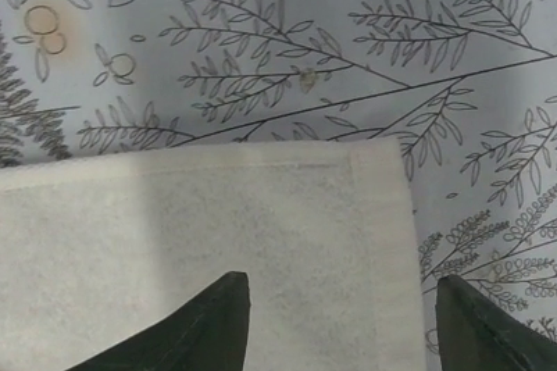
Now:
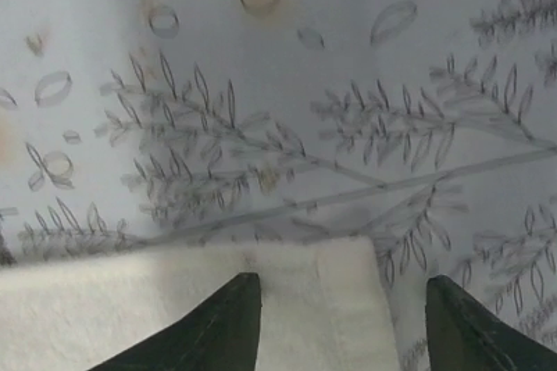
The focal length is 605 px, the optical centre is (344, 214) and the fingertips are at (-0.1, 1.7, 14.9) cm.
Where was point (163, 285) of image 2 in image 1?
[208, 180]
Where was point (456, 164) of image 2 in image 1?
[468, 69]
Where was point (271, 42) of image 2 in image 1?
out of view
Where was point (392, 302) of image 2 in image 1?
[414, 194]
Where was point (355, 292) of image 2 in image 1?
[381, 184]
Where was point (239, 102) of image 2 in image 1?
[288, 9]
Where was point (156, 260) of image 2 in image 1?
[203, 157]
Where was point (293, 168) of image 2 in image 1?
[331, 70]
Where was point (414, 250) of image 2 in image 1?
[431, 146]
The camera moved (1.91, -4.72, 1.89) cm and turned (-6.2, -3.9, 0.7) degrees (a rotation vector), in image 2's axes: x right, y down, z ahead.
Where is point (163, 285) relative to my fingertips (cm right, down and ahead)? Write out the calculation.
In image 1: (208, 180)
Lens distortion: small
Corrected for the turn = (208, 180) rotated by (6.2, 3.9, -0.7) degrees = (249, 116)
Shift in y = 116 - 285 = -169 px
Pixels from centre = 116 - 214 = -98 px
Depth = (focal length * move down - pixels from centre * move ahead) / shift = (605 * (-4.72) - (-98) * 1.89) / (-169) = (-2855.6 - (-185.22)) / (-169) = -2670.38 / (-169) = 15.8 cm
Right of the camera = (x - centre x) * depth / focal length = (163 - 344) * 15.8 / 605 = -4.7 cm
Down from the camera = (y - centre y) * depth / focal length = (285 - 214) * 15.8 / 605 = 1.9 cm
From the fingertips = (right, down, depth) - fingertips = (-4.7, 1.9, 15.8) - (-0.1, 1.7, 14.9) = (-4.6, 0.2, 0.9) cm
Between the fingers? maybe
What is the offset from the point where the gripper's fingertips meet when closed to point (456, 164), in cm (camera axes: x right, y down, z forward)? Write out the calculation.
In image 1: (468, 69)
Lens distortion: small
Corrected for the turn = (468, 69) rotated by (6.2, 3.9, -0.7) degrees = (514, -7)
Shift in y = -7 - 164 = -171 px
Pixels from centre = -7 - 214 = -221 px
Depth = (focal length * move down - pixels from centre * move ahead) / shift = (605 * (-4.72) - (-221) * 1.89) / (-171) = (-2855.6 - (-417.69)) / (-171) = -2437.91 / (-171) = 14.3 cm
Right of the camera = (x - centre x) * depth / focal length = (456 - 344) * 14.3 / 605 = 2.6 cm
Down from the camera = (y - centre y) * depth / focal length = (164 - 214) * 14.3 / 605 = -1.2 cm
From the fingertips = (right, down, depth) - fingertips = (2.6, -1.2, 14.3) - (-0.1, 1.7, 14.9) = (2.7, -2.9, -0.6) cm
Between the fingers? no
